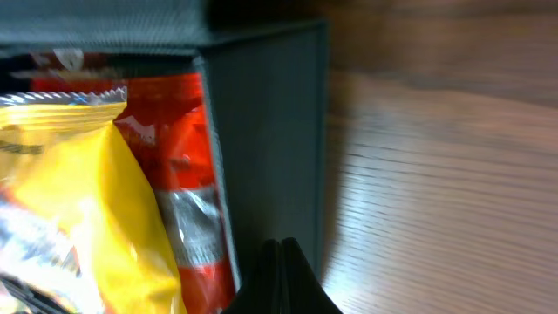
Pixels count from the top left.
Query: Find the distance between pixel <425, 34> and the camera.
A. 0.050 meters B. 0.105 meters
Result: B.
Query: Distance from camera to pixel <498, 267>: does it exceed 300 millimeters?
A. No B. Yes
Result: A.
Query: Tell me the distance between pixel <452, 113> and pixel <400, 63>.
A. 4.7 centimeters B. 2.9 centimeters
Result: B.
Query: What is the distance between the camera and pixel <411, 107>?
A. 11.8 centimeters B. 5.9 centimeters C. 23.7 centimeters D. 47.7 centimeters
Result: A.
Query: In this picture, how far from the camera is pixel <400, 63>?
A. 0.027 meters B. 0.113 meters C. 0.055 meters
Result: B.
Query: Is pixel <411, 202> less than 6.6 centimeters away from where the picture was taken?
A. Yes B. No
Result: B.
